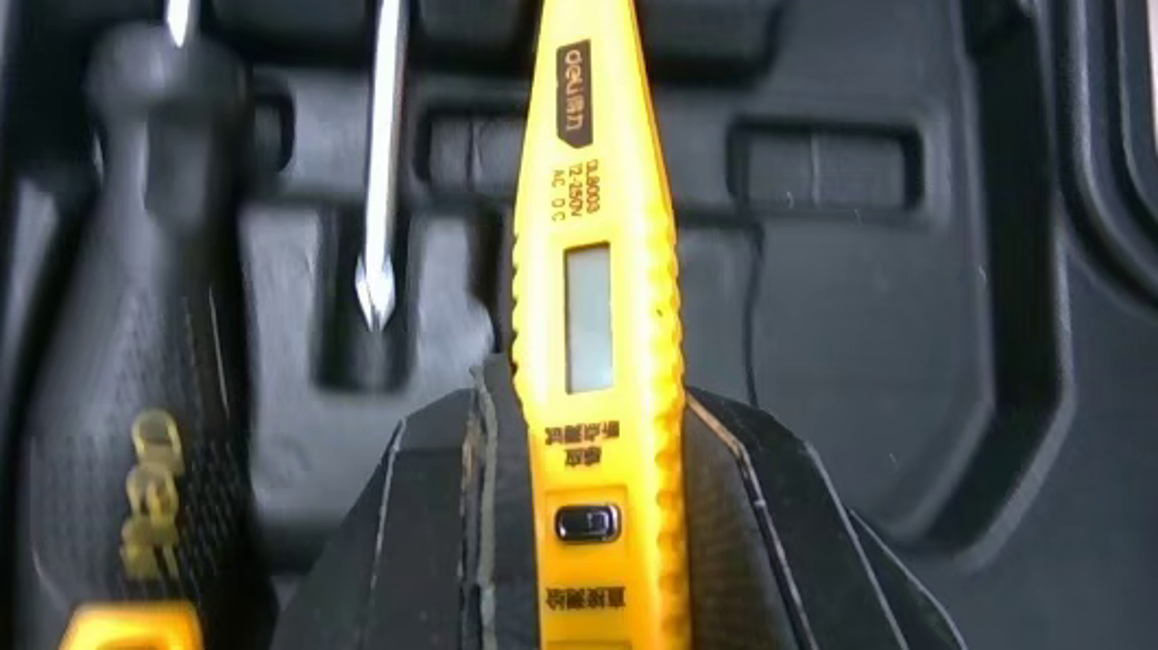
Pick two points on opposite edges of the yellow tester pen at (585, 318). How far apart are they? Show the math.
Real span ≈ 1.8 cm
Edges: (516, 322), (679, 314)
Span in the image = √((679 − 516)² + (322 − 314)²) = 163 px
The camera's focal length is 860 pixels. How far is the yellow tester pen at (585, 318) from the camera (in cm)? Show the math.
Depth = focal length × real span ÷ span in the image = 860 × 1.8 ÷ 163 = 9.5 cm
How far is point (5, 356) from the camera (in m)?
0.099
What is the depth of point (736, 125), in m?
0.115
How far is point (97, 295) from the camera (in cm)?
9.6
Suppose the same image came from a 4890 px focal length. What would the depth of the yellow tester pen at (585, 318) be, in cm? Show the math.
Depth = focal length × real span ÷ span in the image = 4890 × 1.8 ÷ 163 = 54.0 cm
